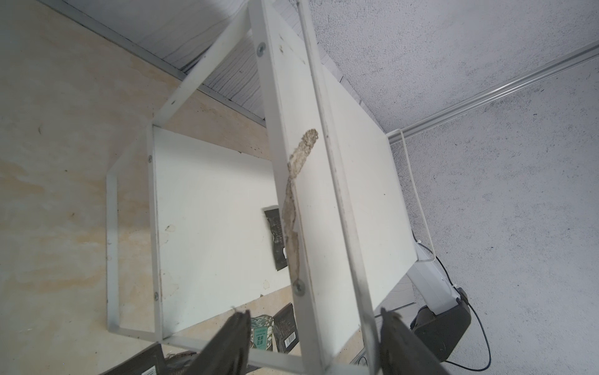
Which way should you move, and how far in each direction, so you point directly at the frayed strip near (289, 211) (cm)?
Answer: Left: 0.9cm and up: 3.5cm
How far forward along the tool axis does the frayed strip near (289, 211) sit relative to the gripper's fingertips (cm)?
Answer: Around 2.9cm
